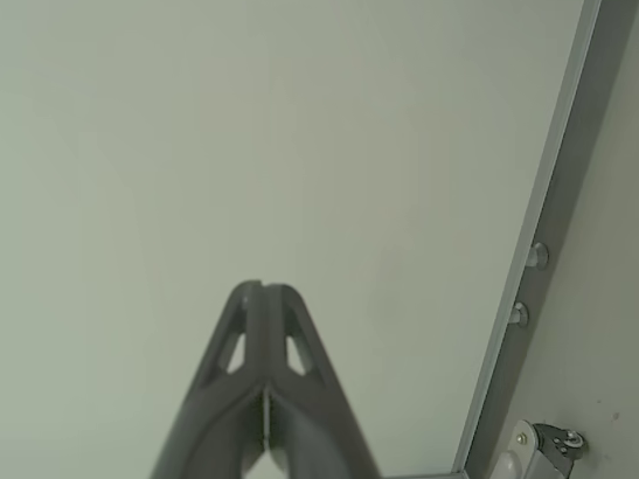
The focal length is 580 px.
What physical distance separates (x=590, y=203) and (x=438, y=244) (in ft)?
0.64

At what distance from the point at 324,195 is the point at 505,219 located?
0.24 metres

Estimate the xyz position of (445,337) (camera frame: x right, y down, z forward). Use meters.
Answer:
(0.175, 0.138, 0.827)

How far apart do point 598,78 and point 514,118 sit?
0.13m

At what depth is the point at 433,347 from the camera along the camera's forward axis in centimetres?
83.2

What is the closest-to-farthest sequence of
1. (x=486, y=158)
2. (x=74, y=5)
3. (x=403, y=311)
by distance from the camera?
(x=74, y=5) < (x=486, y=158) < (x=403, y=311)

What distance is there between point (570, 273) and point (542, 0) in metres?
0.35

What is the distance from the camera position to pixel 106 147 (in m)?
0.61

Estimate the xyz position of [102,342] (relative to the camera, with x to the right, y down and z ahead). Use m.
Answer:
(-0.286, 0.137, 0.723)

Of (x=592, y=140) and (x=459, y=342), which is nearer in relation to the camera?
(x=592, y=140)

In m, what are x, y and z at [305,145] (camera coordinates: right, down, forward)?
(-0.017, -0.106, 0.656)

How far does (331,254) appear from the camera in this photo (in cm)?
73.0

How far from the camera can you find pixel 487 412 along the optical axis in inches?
38.80

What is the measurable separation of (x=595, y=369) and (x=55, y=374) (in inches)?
27.35

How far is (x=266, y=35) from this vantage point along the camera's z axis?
23.30 inches

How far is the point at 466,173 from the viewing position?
0.71 meters

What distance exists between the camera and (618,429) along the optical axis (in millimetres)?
710

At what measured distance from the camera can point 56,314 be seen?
691mm

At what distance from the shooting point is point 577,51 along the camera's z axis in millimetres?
665

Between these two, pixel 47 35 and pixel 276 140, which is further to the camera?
pixel 276 140

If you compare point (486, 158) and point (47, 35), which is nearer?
point (47, 35)

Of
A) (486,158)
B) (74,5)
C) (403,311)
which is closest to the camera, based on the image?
(74,5)

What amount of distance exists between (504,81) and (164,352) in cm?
53.3
